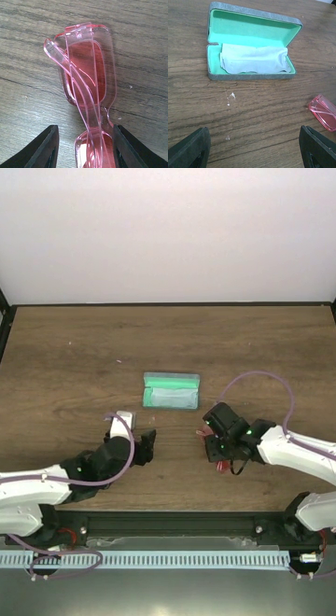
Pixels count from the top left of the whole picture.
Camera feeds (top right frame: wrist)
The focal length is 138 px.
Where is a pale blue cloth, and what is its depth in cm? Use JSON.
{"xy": [254, 59], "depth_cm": 26.1}
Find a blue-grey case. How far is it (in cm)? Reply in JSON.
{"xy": [245, 76], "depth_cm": 22.3}
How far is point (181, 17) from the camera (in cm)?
27.5
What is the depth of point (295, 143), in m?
0.199
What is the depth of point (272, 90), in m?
0.242
